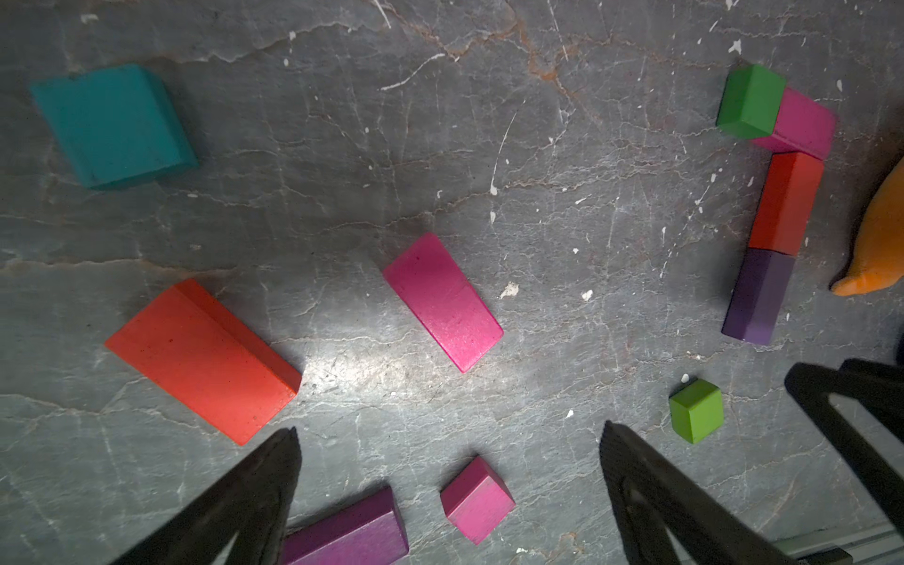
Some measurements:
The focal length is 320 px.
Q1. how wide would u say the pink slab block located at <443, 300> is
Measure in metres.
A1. approximately 0.028 metres

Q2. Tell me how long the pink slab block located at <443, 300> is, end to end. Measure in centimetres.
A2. approximately 6.1 centimetres

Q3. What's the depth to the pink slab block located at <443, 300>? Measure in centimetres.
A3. approximately 14.5 centimetres

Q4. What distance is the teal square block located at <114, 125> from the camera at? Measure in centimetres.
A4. approximately 10.2 centimetres

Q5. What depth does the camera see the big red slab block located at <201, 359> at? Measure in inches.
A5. approximately 4.7 inches

